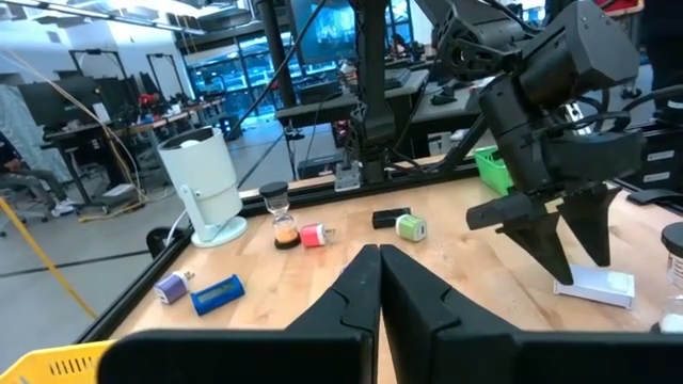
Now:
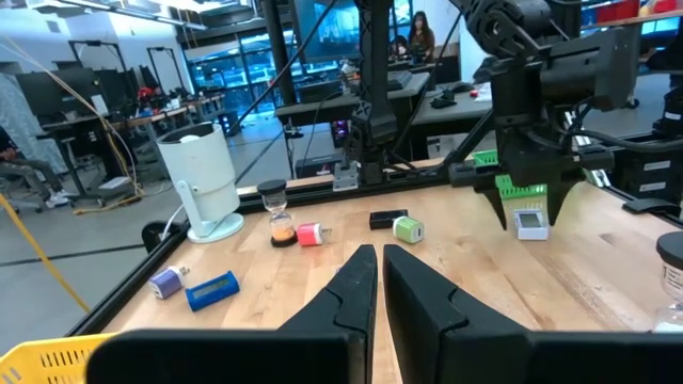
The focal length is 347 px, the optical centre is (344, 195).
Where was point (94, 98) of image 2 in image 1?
[96, 106]
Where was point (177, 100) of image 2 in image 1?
[178, 106]
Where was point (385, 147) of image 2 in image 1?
[386, 146]
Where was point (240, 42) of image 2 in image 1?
[239, 45]
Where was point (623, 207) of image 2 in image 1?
[628, 199]
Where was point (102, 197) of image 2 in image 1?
[107, 205]
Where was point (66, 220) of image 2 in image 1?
[72, 228]
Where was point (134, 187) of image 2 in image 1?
[138, 193]
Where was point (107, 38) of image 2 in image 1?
[106, 47]
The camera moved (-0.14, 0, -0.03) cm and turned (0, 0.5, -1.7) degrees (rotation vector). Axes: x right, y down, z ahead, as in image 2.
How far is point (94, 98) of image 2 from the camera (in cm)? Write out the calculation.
Match in image 1: (96, 106)
Lens distortion: small
With the camera's turn undone = (96, 106) rotated by (0, -0.5, 1.7) degrees = (94, 98)
Parallax in x = 94 − 94 = 0 px, too small to triangulate
Depth ≈ 353.3 cm
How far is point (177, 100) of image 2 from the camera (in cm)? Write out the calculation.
Match in image 1: (178, 106)
Lens distortion: small
With the camera's turn undone = (178, 106) rotated by (0, -0.5, 1.7) degrees = (177, 101)
Parallax in y = 101 − 100 = 1 px, too small to triangulate
Depth ≈ 424.4 cm
